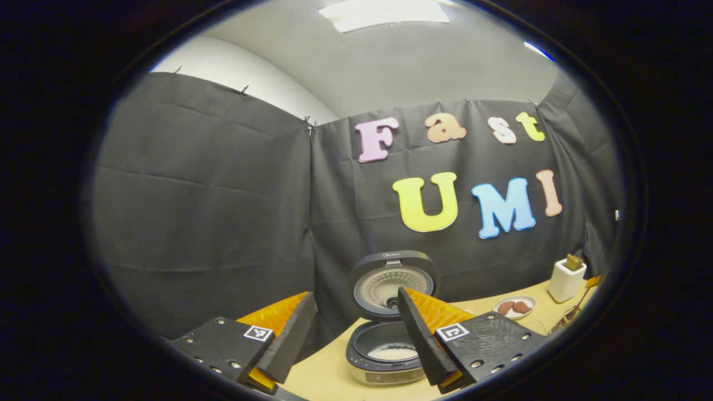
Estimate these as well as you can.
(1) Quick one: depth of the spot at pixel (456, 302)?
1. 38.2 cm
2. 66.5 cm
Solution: 2
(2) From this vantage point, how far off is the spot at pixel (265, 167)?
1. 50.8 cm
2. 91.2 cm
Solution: 2
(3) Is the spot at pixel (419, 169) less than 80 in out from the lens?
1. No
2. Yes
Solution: 2
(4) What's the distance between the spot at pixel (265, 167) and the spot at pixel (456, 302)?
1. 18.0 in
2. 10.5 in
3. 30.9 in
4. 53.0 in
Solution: 4
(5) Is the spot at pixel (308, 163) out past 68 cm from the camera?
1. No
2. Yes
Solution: 2
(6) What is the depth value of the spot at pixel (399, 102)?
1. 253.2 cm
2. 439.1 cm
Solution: 1
